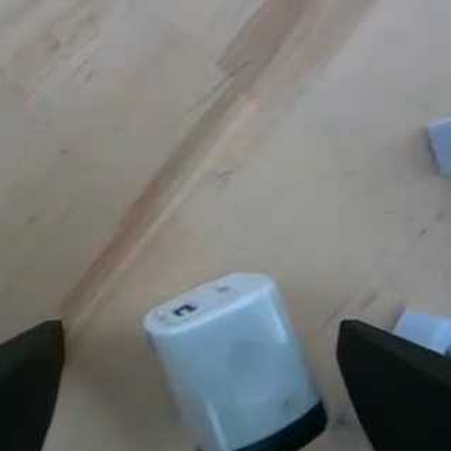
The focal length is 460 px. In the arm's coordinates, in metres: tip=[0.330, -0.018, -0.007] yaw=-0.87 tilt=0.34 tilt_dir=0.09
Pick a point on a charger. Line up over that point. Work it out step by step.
Charger: at (222, 335)
Spot straight below the gripper: (204, 336)
Offset right in the image ≈ -0.003 m
Offset up in the image ≈ 0.005 m
Image right, in the arm's axes = (cos(yaw), sin(yaw)) = (cos(-0.87), sin(-0.87)) = (0.645, -0.764)
Image up, in the arm's axes = (-sin(yaw), cos(yaw)) = (0.764, 0.645)
Move = offset right · image right + offset up · image up = -0.003 · (0.645, -0.764) + 0.005 · (0.764, 0.645) = (0.002, 0.006) m
Goal = tip + move = (0.330, -0.018) + (0.002, 0.006) = (0.332, -0.012) m
Length of the move = √(0.002² + 0.006²) = 0.006 m
Lined up to begin with (within 0.02 m)? 0.006 < 0.02, so yes
